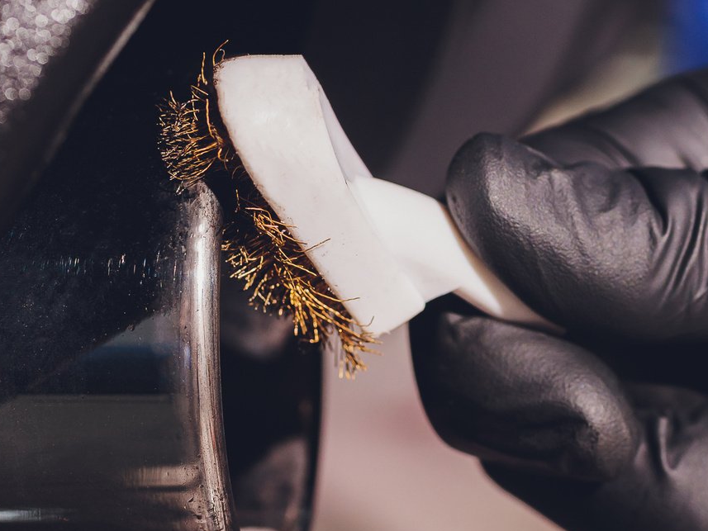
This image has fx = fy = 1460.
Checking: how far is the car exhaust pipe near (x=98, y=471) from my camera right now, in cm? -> 21.2 centimeters
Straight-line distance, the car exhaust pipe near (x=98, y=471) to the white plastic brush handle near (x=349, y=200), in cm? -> 5.4 centimeters
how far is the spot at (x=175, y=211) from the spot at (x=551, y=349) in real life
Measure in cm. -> 6.6 centimeters
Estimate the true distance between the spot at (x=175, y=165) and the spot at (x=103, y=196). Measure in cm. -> 1.1 centimeters
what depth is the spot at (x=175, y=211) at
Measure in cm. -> 20.9 centimeters
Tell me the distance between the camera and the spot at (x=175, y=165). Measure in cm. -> 21.3 centimeters
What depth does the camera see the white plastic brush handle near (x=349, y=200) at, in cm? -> 21.8 centimeters
